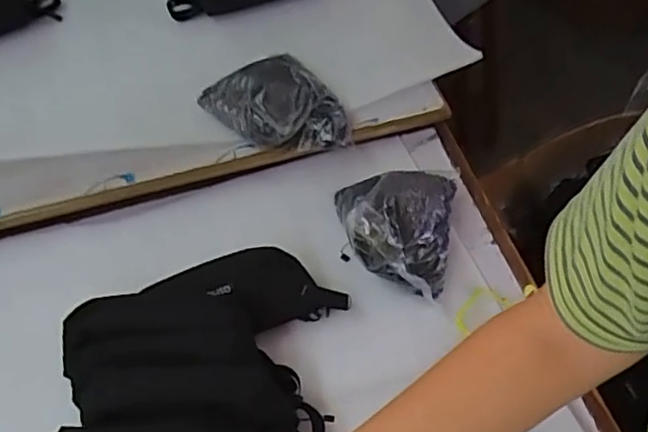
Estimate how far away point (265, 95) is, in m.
0.740
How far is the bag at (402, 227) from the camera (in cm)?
69.3
